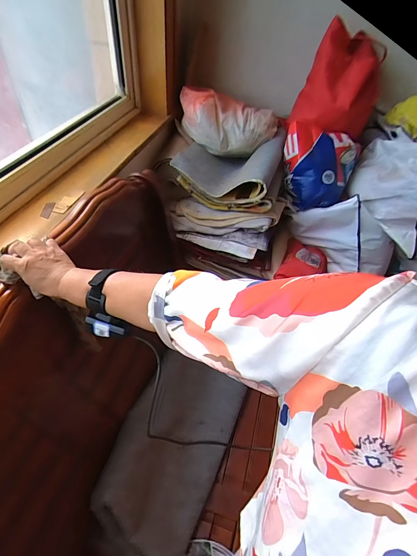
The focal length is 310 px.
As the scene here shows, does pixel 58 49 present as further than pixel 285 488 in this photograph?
Yes

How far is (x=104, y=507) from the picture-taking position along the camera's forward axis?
25.93 inches

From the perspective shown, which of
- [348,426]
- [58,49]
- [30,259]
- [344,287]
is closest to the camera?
[348,426]

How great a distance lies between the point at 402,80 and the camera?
3.126 feet

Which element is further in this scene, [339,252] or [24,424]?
[339,252]

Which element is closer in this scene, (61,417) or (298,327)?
(298,327)

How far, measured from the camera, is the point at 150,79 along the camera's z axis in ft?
3.347

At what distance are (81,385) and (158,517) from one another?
362 mm

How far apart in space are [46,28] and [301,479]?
4.993 ft

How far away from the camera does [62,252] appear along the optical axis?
20.35 inches

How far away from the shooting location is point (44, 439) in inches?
24.13

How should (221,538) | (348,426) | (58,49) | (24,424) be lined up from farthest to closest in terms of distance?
(58,49) > (221,538) > (24,424) > (348,426)

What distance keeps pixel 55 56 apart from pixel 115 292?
4.029ft

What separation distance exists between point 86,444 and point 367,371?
0.711m

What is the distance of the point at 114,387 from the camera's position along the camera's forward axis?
0.765 metres

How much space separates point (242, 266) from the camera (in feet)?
3.352

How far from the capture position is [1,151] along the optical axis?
1542mm

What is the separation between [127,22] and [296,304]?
41.54 inches

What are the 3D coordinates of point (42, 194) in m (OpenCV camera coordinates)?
(-0.383, -0.192, 0.712)

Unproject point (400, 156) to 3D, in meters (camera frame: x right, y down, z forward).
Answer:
(0.575, -0.365, 0.924)

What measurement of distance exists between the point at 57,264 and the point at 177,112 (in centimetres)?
78.2

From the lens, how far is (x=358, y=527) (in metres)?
0.210

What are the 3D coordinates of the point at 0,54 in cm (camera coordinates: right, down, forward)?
(-81.6, -87.6, 121.2)
